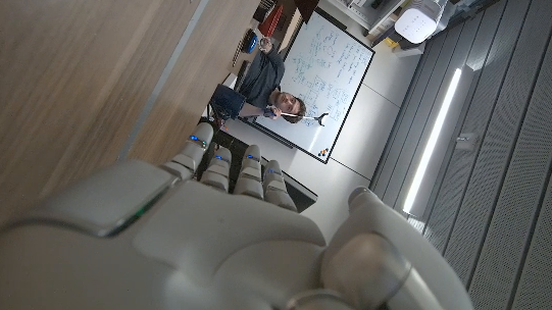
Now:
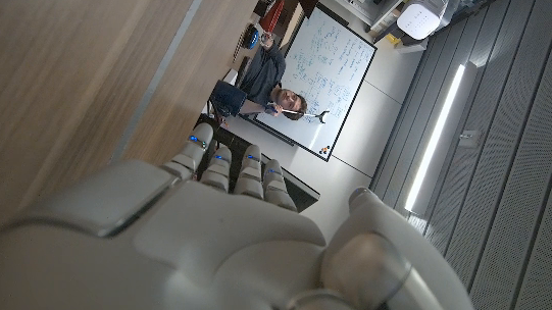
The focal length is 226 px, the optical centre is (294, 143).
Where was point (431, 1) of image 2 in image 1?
[427, 6]
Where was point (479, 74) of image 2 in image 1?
[475, 78]
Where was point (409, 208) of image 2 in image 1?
[407, 210]
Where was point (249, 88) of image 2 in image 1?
[248, 91]
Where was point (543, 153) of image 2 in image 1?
[538, 155]
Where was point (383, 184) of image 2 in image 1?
[381, 185]
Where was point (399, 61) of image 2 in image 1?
[397, 65]
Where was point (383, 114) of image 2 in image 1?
[381, 117]
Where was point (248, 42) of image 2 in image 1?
[247, 47]
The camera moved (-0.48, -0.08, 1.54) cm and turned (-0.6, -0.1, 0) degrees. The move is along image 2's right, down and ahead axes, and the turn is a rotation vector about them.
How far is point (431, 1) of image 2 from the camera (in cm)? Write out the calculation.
Same point in image 1: (427, 6)
Lens distortion: small, but non-square pixels can throw off triangulation
Depth ≈ 183.0 cm
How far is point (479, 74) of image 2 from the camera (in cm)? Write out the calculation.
Same point in image 1: (475, 78)
Lens distortion: small, but non-square pixels can throw off triangulation
Depth ≈ 187.4 cm
